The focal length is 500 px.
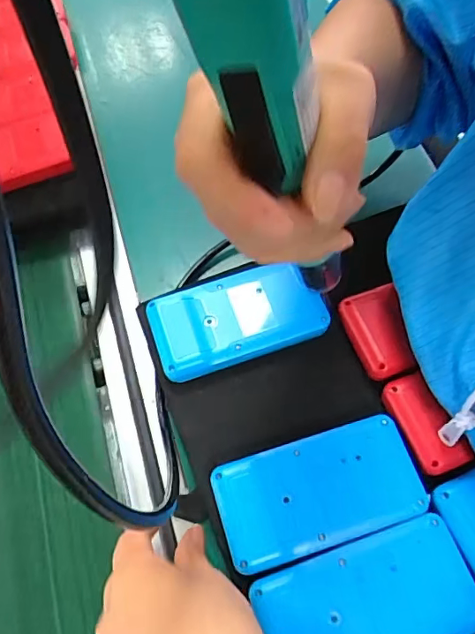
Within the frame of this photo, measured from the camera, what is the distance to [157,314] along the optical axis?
13.81 inches

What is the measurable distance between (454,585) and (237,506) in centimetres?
12.8

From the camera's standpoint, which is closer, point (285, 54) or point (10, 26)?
point (285, 54)

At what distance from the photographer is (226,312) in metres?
0.358

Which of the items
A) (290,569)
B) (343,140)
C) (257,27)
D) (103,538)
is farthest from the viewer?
(103,538)

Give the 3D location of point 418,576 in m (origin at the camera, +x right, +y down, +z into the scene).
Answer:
(0.102, 0.146, 0.284)

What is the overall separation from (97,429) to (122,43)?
450mm

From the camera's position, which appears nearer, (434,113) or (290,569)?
(290,569)

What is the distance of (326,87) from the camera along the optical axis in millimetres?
170

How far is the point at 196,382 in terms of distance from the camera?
1.144 ft

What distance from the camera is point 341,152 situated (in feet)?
0.541

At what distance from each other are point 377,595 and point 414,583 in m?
0.023

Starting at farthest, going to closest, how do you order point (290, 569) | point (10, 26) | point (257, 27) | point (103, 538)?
1. point (10, 26)
2. point (103, 538)
3. point (290, 569)
4. point (257, 27)

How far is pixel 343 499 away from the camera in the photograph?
11.84 inches

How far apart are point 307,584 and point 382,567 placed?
44mm

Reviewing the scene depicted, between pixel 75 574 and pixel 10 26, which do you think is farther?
pixel 10 26

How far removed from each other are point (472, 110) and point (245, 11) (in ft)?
0.821

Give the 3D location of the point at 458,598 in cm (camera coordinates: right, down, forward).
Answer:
(12.3, 15.6, 27.9)

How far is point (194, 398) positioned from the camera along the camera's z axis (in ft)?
1.135

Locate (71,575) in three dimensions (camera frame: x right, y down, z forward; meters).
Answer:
(-0.120, 0.185, 0.361)

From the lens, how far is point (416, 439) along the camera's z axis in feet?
1.026

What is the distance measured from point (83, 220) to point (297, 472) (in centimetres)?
30.0

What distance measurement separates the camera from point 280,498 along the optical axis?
30.1 centimetres
